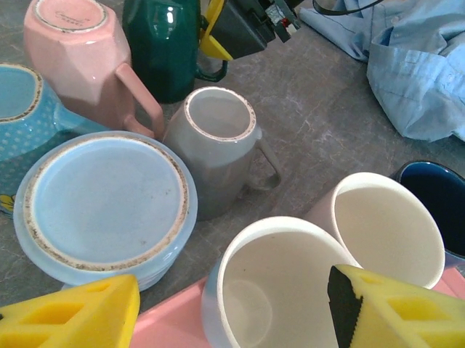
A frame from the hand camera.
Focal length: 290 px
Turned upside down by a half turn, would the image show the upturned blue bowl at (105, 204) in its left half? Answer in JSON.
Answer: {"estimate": "no"}
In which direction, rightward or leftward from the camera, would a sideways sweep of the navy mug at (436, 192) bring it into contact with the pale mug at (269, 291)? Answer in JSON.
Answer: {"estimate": "leftward"}
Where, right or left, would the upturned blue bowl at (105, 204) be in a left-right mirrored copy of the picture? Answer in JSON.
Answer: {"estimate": "right"}
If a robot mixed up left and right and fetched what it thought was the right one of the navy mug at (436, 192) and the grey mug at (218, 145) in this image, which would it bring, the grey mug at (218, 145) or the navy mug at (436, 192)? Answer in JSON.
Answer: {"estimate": "the grey mug"}
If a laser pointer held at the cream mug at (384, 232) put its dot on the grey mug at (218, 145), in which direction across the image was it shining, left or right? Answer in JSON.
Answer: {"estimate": "left"}
